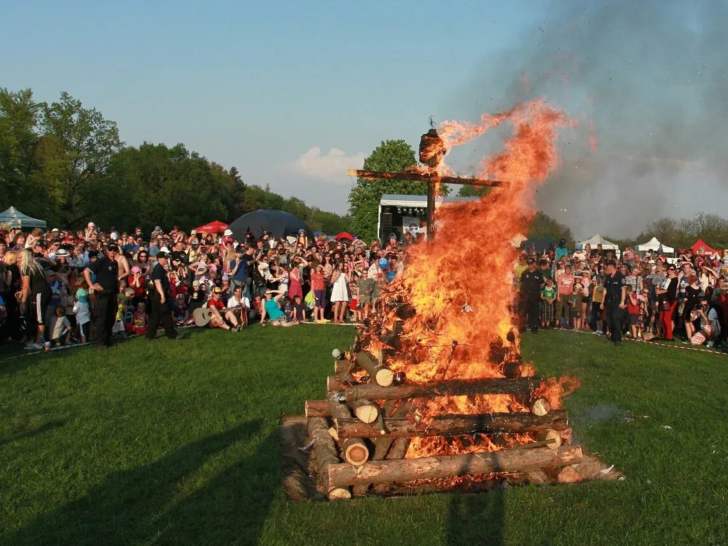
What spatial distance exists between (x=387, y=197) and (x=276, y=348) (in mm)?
15975

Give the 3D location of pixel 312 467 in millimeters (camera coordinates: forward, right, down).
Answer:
(7641, -477, 1917)

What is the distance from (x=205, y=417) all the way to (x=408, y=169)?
12.8ft

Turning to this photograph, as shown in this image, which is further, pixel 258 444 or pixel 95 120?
pixel 95 120

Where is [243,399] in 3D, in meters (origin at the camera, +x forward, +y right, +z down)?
(10.45, -1.57, 1.69)

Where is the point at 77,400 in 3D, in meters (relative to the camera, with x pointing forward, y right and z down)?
(10.50, -3.69, 1.65)

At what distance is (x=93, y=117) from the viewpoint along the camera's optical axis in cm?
7835

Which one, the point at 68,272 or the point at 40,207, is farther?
the point at 40,207

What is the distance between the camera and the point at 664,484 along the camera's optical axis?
22.5 ft

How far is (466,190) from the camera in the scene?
30.5 feet

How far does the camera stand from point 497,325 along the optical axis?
8414 millimetres

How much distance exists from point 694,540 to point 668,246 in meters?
39.8

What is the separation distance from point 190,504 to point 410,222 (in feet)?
77.8

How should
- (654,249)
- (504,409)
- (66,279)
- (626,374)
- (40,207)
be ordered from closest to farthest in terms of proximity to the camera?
(504,409), (626,374), (66,279), (654,249), (40,207)

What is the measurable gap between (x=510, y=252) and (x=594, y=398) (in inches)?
123

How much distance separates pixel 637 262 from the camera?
67.8 ft

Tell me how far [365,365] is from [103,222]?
239 ft

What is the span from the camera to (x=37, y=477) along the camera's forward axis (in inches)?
288

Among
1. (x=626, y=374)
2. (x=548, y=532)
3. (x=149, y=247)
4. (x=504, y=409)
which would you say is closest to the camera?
(x=548, y=532)

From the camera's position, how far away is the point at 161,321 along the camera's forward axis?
16545 millimetres

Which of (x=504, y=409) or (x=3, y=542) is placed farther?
(x=504, y=409)

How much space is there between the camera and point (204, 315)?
61.7 feet

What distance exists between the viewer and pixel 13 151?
226 feet
